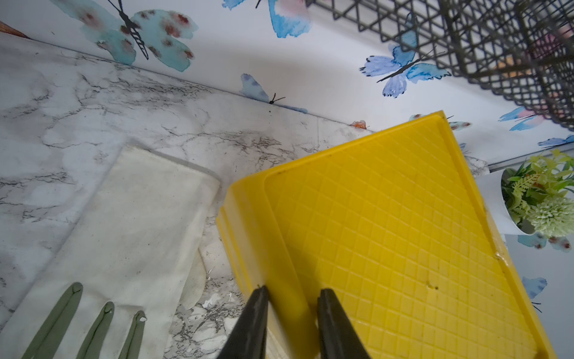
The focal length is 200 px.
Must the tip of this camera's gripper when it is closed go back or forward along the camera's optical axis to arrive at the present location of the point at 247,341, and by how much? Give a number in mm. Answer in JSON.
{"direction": "back", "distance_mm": 31}

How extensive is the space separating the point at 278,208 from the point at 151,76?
1.096 ft

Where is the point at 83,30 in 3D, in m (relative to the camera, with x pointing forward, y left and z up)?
(0.251, 0.258, 0.178)

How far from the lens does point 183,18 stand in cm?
23.8

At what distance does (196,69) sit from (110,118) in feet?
0.437

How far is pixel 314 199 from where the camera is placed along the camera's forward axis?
0.106 meters

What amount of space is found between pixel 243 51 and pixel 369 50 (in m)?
0.173

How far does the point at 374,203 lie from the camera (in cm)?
12.1

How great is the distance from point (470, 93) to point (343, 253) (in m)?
0.414

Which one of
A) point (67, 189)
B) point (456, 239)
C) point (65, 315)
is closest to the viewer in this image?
point (456, 239)

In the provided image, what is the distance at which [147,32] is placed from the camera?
0.254 metres

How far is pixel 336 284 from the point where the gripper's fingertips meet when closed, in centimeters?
2.4

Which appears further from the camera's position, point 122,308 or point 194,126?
point 194,126

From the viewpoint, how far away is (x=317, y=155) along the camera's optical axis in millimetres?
115

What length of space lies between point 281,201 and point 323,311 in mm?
47

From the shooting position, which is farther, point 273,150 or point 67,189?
point 273,150

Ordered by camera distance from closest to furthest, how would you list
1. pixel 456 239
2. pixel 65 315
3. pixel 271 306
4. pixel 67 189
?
1. pixel 271 306
2. pixel 456 239
3. pixel 65 315
4. pixel 67 189

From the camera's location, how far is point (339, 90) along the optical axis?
340mm

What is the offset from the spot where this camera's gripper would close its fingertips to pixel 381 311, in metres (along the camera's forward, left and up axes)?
(0.011, -0.048, -0.013)

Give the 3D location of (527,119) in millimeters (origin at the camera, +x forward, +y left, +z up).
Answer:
(423, -500, 126)

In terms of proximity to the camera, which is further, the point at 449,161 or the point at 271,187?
the point at 449,161

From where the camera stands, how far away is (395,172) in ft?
0.440

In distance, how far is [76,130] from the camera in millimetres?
256

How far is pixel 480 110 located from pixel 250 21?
1.463 feet

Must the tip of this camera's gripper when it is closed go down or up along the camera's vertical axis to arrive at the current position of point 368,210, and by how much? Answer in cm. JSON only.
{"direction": "up", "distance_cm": 3.5}

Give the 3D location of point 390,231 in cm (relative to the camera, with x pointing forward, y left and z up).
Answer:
(12.1, -6.1, -2.7)

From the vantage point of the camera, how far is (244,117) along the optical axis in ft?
1.139
